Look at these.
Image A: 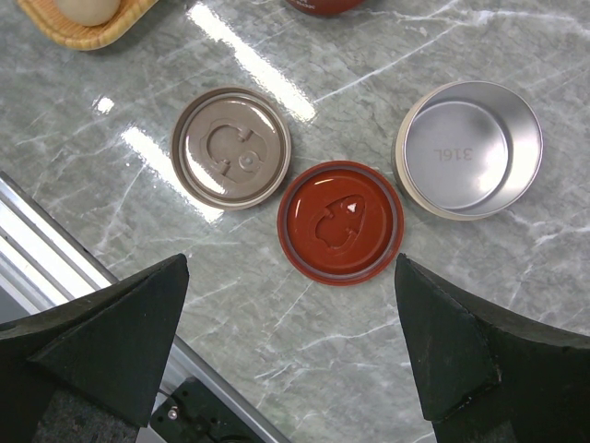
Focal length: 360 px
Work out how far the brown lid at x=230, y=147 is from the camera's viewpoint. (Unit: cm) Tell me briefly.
35.5 cm.

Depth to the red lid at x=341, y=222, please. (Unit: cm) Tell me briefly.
The camera is 35.0 cm from the red lid at x=341, y=222.

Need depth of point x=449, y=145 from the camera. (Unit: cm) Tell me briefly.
It's about 33.5 cm away.

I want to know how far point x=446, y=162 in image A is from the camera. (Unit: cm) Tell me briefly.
It's about 33.7 cm away.

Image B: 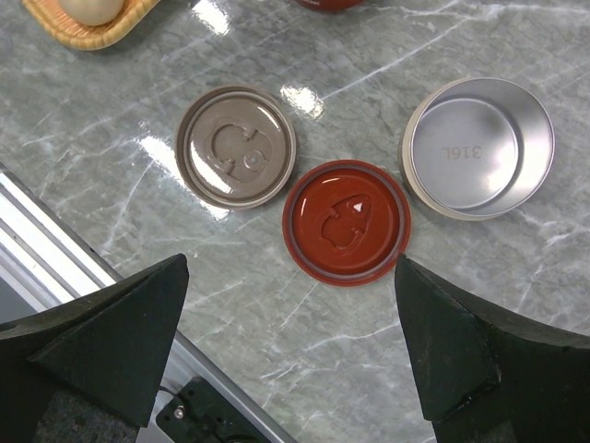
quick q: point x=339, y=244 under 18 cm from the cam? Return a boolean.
false

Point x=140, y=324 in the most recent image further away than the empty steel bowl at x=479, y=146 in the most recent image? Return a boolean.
false

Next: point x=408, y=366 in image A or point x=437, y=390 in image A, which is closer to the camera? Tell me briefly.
The closer one is point x=437, y=390 in image A.

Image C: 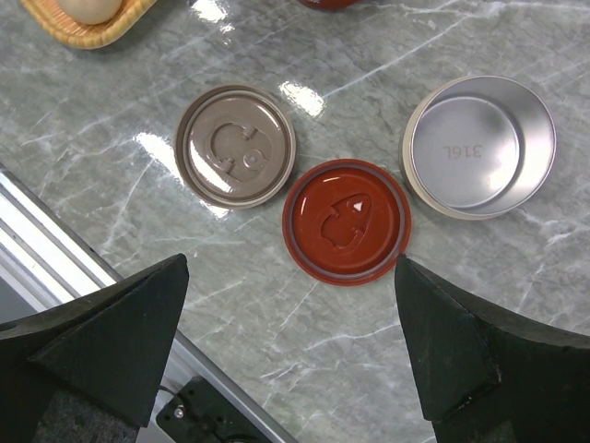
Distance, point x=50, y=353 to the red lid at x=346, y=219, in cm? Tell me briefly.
I get 29.1 cm.

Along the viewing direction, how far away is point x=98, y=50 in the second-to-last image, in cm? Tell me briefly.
Roughly 36.2 cm.

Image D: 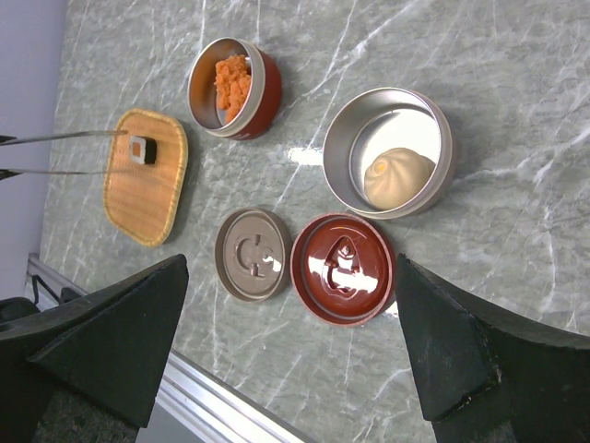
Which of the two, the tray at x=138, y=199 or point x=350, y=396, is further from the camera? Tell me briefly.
That's the tray at x=138, y=199.

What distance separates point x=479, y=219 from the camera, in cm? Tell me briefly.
Approximately 31.7 cm.

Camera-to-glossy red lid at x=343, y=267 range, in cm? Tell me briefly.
Close to 38.3 cm.

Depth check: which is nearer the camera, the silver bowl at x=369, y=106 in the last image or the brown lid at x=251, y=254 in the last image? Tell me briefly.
The silver bowl is in front.

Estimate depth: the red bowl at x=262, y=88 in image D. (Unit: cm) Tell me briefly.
Depth: 40.4 cm.

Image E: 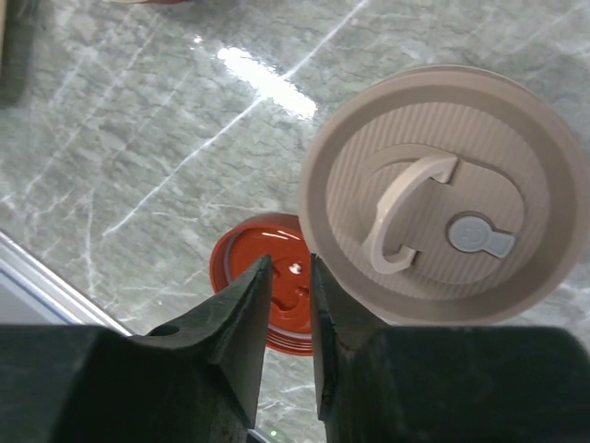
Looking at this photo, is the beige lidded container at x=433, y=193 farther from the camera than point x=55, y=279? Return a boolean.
false

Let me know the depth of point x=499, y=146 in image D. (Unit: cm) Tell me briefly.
Its depth is about 30.9 cm.

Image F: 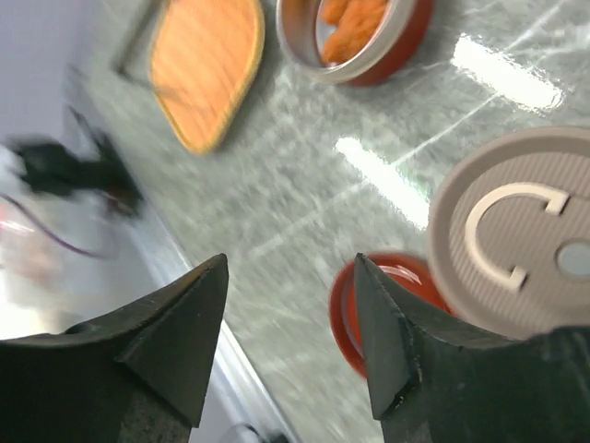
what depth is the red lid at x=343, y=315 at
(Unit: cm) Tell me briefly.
I'd estimate 33.2 cm.

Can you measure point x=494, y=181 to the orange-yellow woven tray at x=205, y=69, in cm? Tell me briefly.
approx 37.5 cm

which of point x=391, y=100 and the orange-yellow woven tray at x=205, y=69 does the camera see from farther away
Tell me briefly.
The orange-yellow woven tray at x=205, y=69 is deeper.

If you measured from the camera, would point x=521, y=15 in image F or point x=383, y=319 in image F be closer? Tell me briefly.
Going with point x=383, y=319 in image F.

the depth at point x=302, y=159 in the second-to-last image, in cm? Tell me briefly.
Point x=302, y=159 in the second-to-last image sits about 23.2 cm away.

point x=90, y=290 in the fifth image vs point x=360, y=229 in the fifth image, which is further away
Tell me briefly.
Point x=90, y=290 in the fifth image is further away.

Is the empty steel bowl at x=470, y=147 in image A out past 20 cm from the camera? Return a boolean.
true

